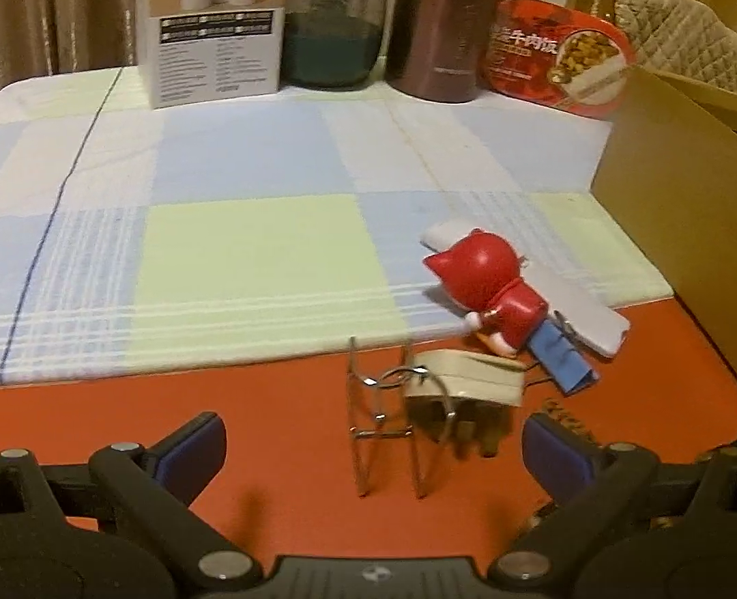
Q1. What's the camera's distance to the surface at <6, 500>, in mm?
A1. Estimated at 73 millimeters.

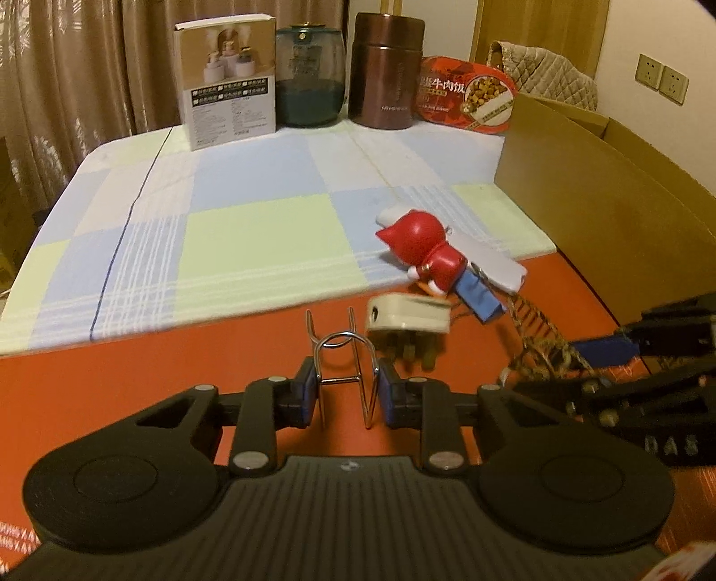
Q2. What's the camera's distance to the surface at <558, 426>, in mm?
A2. Estimated at 64 millimeters.

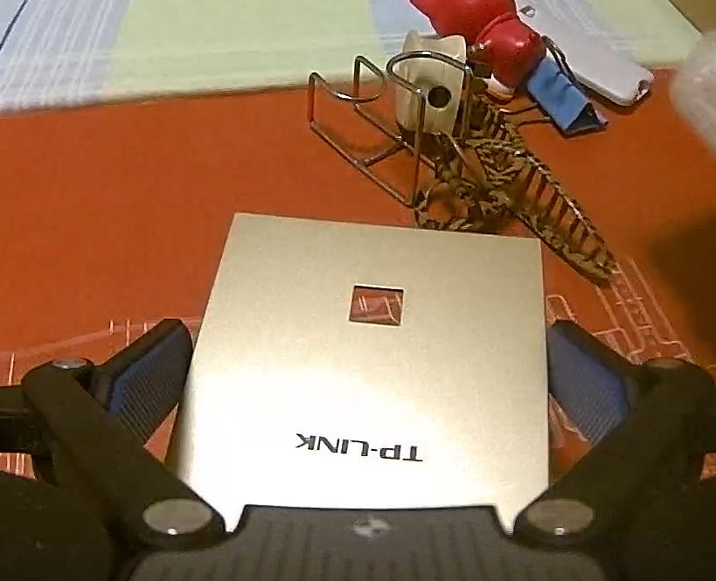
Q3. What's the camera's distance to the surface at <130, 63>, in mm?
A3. Estimated at 311 millimeters.

